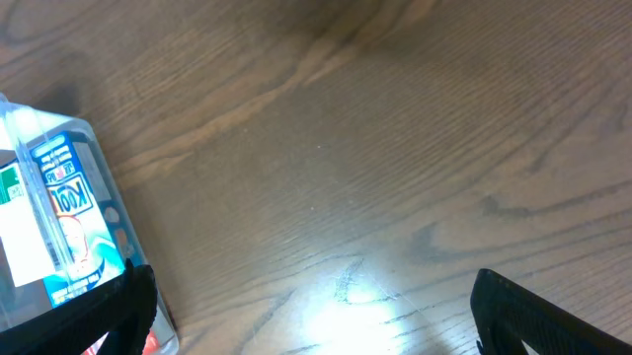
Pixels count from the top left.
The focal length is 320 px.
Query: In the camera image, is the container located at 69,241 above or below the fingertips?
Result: The container located at 69,241 appears above the fingertips in the camera image.
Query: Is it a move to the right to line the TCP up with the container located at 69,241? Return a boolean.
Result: False
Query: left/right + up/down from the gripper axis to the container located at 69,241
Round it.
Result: It's 0.26 m left and 0.13 m down.
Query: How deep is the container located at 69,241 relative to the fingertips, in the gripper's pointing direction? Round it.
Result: 0.21 m or so.
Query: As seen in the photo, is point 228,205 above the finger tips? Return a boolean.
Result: True.
